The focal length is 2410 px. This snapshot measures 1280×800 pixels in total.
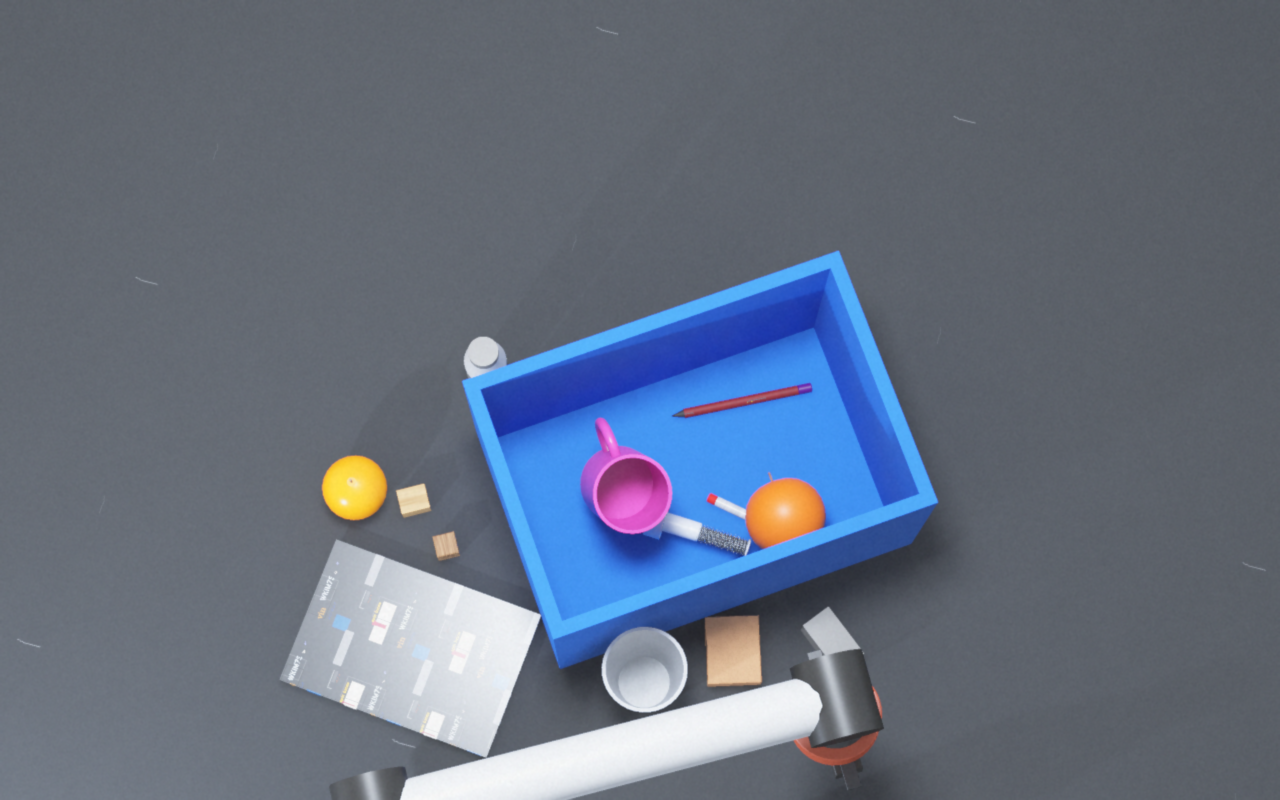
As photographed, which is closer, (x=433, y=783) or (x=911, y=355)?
(x=433, y=783)

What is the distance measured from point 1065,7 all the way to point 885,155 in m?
0.26

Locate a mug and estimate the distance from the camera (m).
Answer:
[624, 485], 2.429 m

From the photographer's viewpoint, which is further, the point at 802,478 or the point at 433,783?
the point at 802,478

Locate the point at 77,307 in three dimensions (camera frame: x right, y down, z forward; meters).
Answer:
(-0.587, -0.097, 2.515)

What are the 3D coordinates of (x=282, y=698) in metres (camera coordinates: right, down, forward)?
(-0.359, 0.300, 2.421)

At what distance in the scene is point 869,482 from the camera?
2.47 metres

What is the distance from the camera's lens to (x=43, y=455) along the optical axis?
8.130 ft

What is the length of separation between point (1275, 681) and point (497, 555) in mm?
796

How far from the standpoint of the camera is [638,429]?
2.48m

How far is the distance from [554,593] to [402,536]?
0.17m

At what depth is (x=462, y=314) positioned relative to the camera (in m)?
2.52

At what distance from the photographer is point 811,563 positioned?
233.9 cm

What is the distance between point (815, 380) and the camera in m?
2.50

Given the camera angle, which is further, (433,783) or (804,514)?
(804,514)

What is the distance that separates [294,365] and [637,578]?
16.56 inches

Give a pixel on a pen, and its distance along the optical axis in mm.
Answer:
(744,401), 2481 mm

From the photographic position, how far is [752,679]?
2.40m

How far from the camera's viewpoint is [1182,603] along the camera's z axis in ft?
8.03
